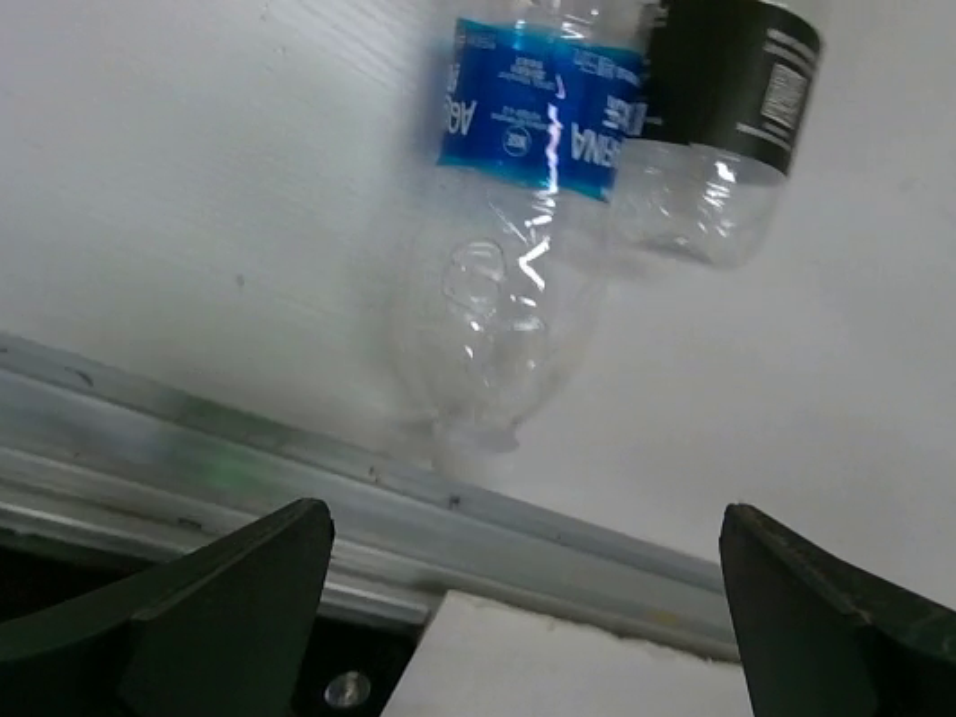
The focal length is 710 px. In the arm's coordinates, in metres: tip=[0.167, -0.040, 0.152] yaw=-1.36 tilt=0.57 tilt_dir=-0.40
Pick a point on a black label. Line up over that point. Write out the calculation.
Black label: pixel (734, 63)
Where the gripper would land: (409, 340)
Error right in the image ≈ 0.094 m
Error up in the image ≈ 0.092 m
Image right, in the arm's axes = (cos(yaw), sin(yaw)) = (cos(-1.36), sin(-1.36)) = (0.209, -0.978)
Image up, in the arm's axes = (-sin(yaw), cos(yaw)) = (0.978, 0.209)
Move = error right × image right + error up × image up = 0.094 × (0.209, -0.978) + 0.092 × (0.978, 0.209) = (0.110, -0.073) m
New position = tip + move = (0.167, -0.040) + (0.110, -0.073) = (0.277, -0.113) m
Length of the move = √(0.110² + (-0.073)²) = 0.132 m
Lined up before the move (within 0.02 m)? 0.132 ≥ 0.02, so no
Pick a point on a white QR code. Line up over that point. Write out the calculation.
White QR code: pixel (786, 85)
Where the gripper would land: (409, 340)
Error right in the image ≈ 0.112 m
Error up in the image ≈ 0.087 m
Image right, in the arm's axes = (cos(yaw), sin(yaw)) = (cos(-1.36), sin(-1.36)) = (0.209, -0.978)
Image up, in the arm's axes = (-sin(yaw), cos(yaw)) = (0.978, 0.209)
Move = error right × image right + error up × image up = 0.112 × (0.209, -0.978) + 0.087 × (0.978, 0.209) = (0.108, -0.091) m
New position = tip + move = (0.167, -0.040) + (0.108, -0.091) = (0.275, -0.131) m
Length of the move = √(0.108² + (-0.091)²) = 0.141 m
Lined up before the move (within 0.02 m)? 0.141 ≥ 0.02, so no
